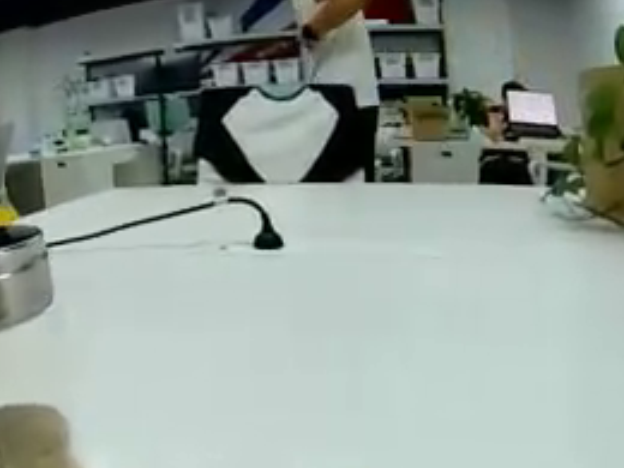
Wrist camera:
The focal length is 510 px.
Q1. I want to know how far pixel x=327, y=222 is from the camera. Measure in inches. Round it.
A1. around 30 in

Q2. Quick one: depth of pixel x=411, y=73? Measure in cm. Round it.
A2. around 475 cm

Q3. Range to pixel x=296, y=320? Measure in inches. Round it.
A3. around 16 in

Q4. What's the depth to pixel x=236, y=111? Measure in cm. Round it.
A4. around 138 cm

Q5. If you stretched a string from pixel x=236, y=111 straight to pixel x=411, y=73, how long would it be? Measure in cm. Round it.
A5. around 378 cm

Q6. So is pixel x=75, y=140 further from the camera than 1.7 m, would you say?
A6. yes

